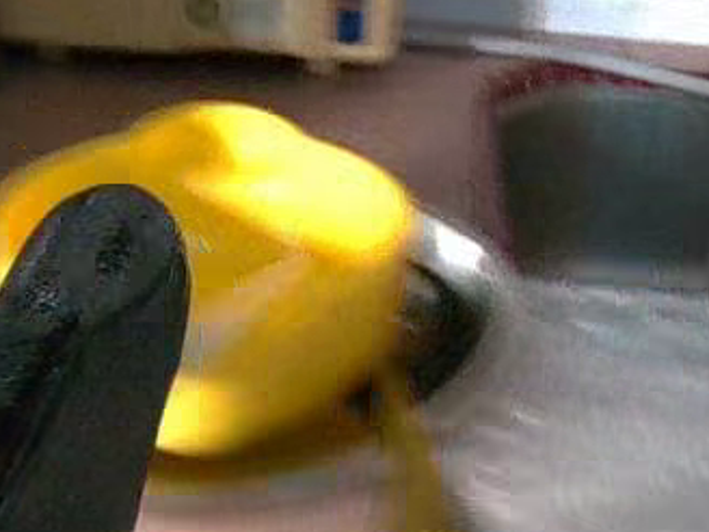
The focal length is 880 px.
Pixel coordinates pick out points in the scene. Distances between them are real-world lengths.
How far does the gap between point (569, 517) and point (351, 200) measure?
4.51 inches

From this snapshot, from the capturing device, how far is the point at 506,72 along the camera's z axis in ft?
1.707

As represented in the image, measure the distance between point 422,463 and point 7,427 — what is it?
0.139 meters

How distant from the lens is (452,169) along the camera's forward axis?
1.299ft

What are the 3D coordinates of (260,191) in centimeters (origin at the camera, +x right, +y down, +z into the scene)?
(-3.1, -2.5, 28.9)

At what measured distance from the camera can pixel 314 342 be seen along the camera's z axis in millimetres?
196

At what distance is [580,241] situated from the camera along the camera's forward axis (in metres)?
0.564

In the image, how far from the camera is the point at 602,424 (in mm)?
210

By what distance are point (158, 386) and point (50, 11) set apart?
1.341 feet

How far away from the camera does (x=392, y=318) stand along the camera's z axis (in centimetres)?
23.2

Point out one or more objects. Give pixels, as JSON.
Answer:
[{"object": "yellow container", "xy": [225, 262]}]

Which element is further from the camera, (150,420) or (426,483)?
(426,483)

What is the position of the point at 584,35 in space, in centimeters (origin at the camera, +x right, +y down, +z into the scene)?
(16.1, -16.1, 59.1)

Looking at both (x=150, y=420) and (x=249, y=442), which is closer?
(x=150, y=420)

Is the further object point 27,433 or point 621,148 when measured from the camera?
point 621,148

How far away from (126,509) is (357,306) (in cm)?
12.6

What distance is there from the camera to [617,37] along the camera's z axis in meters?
0.591

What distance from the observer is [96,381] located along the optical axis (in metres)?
0.075
